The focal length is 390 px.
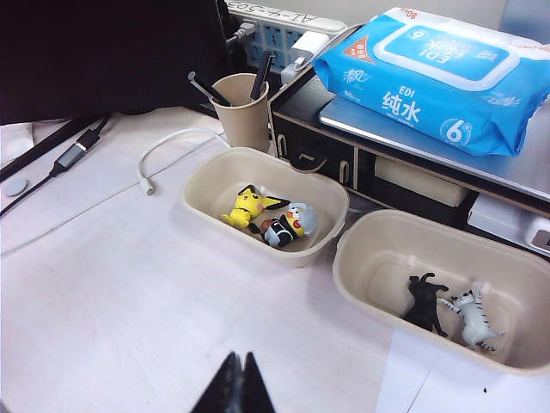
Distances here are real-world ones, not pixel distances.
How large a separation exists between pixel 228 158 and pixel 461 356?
326 millimetres

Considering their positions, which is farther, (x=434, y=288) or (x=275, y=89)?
(x=275, y=89)

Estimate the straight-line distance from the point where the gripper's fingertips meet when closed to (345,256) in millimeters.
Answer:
283

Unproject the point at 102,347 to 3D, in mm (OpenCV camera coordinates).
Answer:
(-173, 138, 383)

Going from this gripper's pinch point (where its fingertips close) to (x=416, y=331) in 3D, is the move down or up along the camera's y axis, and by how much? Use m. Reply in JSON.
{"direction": "down", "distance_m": 0.065}

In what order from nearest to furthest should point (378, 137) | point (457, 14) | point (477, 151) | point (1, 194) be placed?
point (477, 151) < point (378, 137) < point (457, 14) < point (1, 194)

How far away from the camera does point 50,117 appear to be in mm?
582

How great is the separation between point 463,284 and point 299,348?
17.0 cm

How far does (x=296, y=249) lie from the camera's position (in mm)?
426

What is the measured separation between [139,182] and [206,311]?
229mm

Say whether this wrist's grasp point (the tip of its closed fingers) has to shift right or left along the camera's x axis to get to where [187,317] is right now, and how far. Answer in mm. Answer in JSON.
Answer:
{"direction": "left", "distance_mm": 84}

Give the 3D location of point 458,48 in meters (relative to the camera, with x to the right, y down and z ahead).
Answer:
(0.161, -0.141, 0.354)

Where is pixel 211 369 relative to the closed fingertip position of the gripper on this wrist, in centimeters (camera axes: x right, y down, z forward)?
(-5.3, 11.2, 26.0)

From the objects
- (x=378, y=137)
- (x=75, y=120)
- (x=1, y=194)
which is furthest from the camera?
(x=75, y=120)

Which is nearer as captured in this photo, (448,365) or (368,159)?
(448,365)

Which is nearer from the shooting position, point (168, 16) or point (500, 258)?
point (500, 258)

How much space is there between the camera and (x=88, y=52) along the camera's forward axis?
49.9 cm

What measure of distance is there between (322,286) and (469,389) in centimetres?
15.1

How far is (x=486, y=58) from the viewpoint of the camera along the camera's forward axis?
0.340m

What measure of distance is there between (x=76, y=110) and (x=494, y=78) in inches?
21.06

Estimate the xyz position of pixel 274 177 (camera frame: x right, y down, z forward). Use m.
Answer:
(-0.007, -0.034, 0.475)

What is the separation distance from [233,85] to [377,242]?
27.4cm

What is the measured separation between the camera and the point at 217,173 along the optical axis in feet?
1.590

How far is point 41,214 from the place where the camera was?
0.514 metres

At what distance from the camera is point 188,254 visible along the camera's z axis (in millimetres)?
444

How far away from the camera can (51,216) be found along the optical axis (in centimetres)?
51.0

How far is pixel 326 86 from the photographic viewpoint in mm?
406
